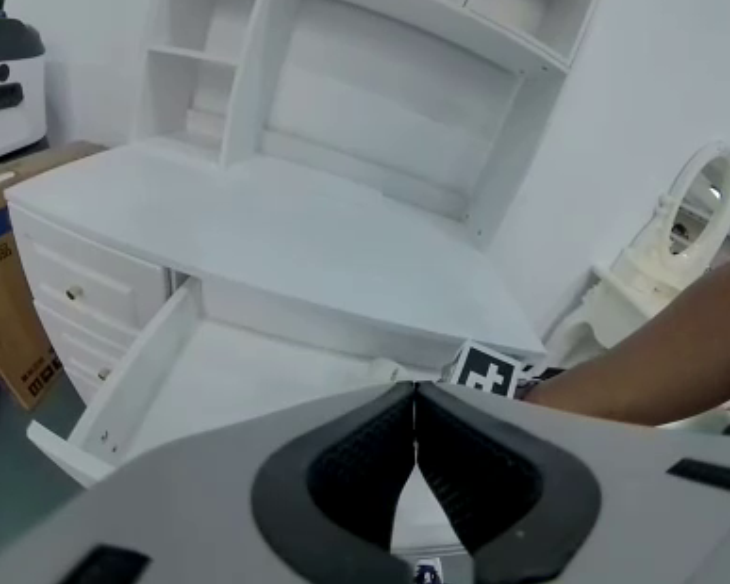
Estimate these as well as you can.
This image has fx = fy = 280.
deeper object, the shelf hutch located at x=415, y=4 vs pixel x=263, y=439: shelf hutch located at x=415, y=4
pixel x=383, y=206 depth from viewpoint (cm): 76.2
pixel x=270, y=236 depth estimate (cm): 47.9
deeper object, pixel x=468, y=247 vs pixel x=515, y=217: pixel x=515, y=217
